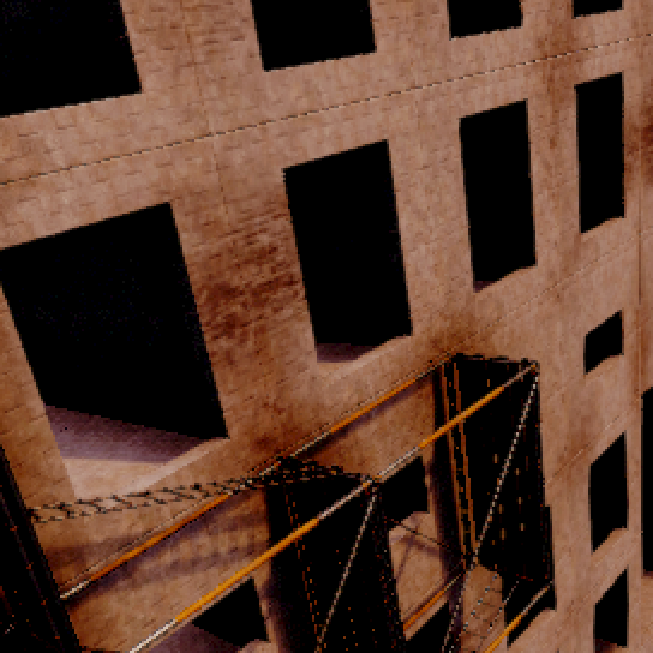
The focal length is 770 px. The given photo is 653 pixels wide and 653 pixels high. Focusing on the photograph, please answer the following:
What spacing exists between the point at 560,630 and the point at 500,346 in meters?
7.76

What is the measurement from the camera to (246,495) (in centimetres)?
981

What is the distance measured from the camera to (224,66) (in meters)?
9.39

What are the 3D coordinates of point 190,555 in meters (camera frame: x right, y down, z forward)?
(-1.68, 2.86, 9.13)

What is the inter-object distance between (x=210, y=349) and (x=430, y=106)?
18.0 feet

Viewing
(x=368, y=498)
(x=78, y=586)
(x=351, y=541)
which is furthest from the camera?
(x=351, y=541)

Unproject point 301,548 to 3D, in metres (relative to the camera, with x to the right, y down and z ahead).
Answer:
(-0.34, 3.10, 10.27)

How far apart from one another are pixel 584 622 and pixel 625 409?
538cm

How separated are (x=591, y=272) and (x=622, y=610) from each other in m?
10.1

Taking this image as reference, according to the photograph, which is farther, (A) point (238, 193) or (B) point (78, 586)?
(A) point (238, 193)

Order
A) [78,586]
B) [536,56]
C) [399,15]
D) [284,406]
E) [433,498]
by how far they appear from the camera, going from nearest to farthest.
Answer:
[78,586] → [284,406] → [399,15] → [433,498] → [536,56]

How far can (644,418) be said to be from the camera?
23.7 meters

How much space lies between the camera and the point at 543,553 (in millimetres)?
12464

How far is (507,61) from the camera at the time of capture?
1389cm

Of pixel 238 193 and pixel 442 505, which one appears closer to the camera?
pixel 238 193

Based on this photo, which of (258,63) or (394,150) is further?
(394,150)

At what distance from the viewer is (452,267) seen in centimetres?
1307

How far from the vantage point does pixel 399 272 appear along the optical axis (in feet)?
40.0

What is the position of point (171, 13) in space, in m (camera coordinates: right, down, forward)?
(-1.65, -3.19, 8.84)

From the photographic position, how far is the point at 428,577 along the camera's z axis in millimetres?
13108

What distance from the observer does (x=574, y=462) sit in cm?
1717

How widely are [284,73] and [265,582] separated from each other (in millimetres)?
6502

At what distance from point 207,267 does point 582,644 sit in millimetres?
14860
